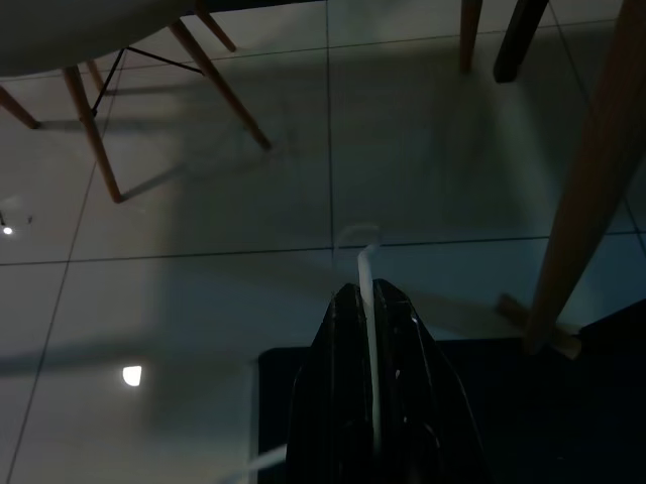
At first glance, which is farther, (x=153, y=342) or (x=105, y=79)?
(x=105, y=79)

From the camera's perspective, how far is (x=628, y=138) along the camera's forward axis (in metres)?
0.301

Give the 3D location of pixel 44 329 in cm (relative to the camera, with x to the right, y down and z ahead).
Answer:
(-56.3, 17.8, 80.9)

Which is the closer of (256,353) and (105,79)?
(256,353)

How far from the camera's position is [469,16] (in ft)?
2.875

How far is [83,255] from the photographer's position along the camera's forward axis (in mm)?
865

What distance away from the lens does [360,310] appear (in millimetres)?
90

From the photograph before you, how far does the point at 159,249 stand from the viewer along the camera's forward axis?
0.855 m

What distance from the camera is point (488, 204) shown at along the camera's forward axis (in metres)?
0.840

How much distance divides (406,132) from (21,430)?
968mm

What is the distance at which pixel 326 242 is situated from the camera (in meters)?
0.832

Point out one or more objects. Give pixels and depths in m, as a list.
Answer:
- thin pale strip (371,348): 0.081 m

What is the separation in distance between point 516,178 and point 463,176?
108 mm

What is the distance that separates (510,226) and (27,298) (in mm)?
1002

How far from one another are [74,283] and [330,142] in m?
0.627

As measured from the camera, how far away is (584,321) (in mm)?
702

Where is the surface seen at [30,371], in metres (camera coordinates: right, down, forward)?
(-0.572, 0.254, 0.782)
